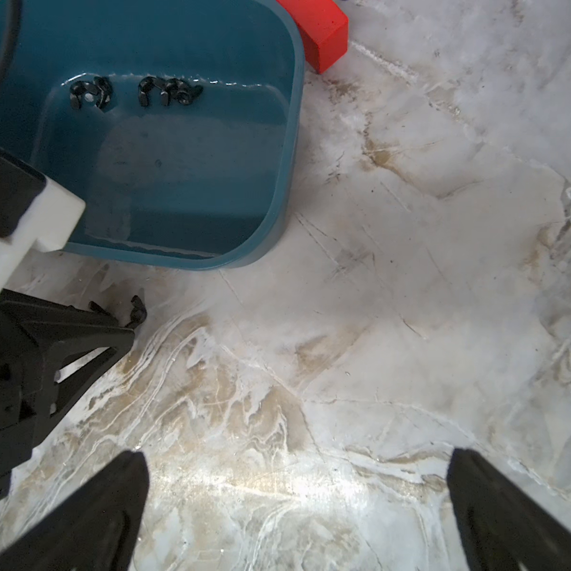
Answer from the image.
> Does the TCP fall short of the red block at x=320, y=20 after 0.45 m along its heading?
no
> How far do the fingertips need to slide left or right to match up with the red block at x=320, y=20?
About 1.3 cm right.
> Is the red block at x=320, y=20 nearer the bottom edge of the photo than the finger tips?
No.
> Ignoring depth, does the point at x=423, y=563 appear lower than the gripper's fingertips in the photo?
Yes.
